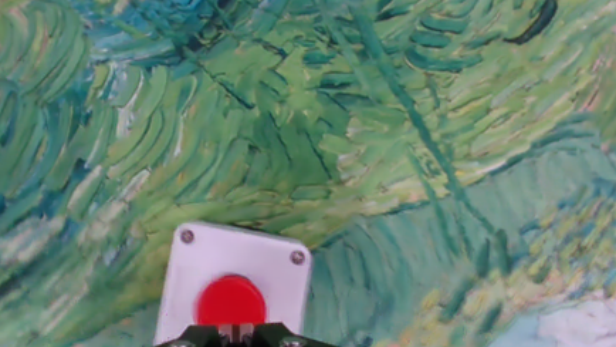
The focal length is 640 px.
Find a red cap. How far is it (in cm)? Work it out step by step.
Position in the image: (230, 303)
Edges: (198, 300), (263, 300)
Span in the image = 263 − 198 = 65 px
Real span ≈ 3.1 cm
Depth = focal length × real span ÷ span in the image = 640 × 3.1 ÷ 65 = 30.5 cm
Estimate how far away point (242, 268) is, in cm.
32.9
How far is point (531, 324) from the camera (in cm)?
39.1
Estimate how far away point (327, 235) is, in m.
0.397
